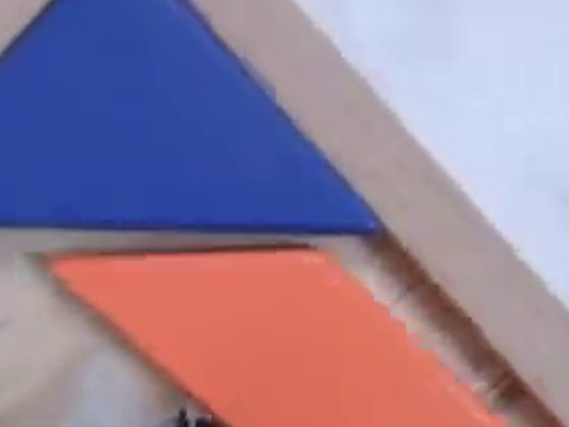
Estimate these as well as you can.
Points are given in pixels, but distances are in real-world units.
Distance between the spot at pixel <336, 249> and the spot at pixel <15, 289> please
roughly 0.042m
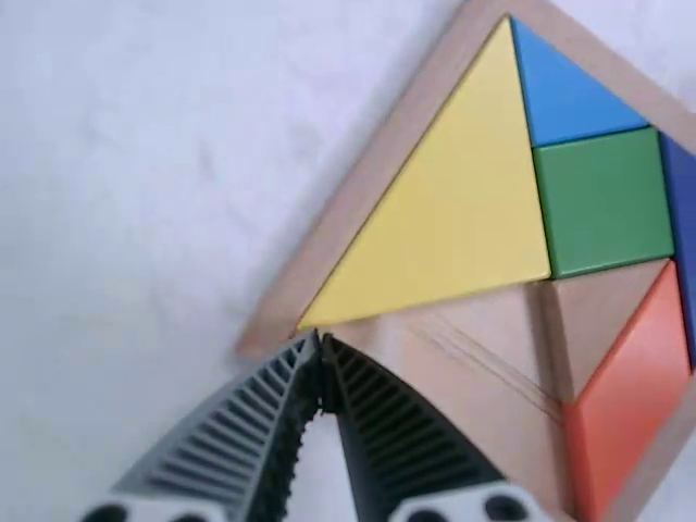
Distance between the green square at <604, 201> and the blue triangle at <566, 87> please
roughly 0.032m
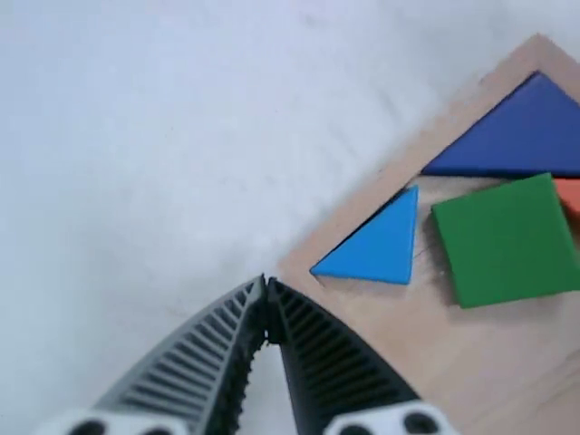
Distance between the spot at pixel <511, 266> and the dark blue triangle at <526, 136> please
roughly 0.041m
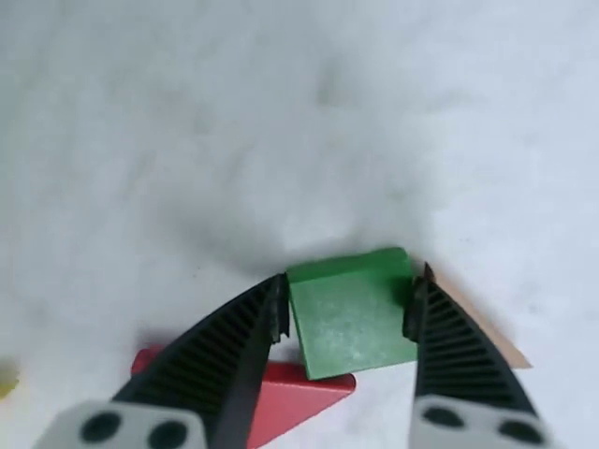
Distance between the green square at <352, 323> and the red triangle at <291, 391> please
roughly 0.028m
